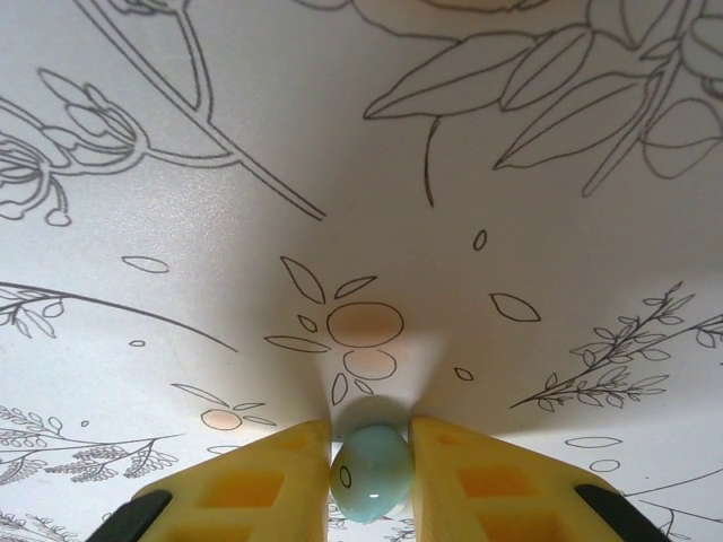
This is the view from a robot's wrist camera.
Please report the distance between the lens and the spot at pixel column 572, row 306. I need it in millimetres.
Approx. 69 mm.
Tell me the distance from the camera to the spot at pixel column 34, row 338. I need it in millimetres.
Approx. 79 mm.
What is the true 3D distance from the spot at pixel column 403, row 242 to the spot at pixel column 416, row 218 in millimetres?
Approx. 4 mm.
